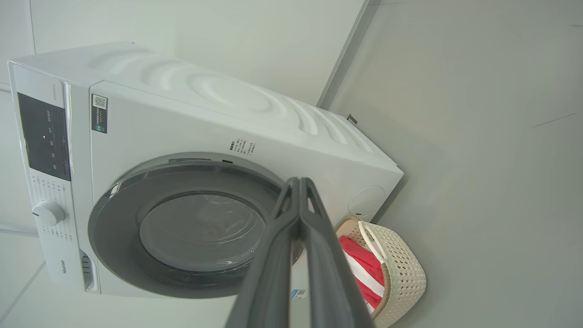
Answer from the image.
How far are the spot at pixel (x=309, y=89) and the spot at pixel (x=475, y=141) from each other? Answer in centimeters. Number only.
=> 72.7
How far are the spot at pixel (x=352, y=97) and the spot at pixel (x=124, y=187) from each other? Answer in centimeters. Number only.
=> 91.7
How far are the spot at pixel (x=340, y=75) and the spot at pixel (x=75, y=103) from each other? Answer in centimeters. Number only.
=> 95.7
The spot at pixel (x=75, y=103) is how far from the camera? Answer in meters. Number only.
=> 0.362
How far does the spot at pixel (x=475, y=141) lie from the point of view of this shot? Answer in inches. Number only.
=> 18.1
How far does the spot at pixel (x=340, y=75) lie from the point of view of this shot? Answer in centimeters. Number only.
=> 102.0
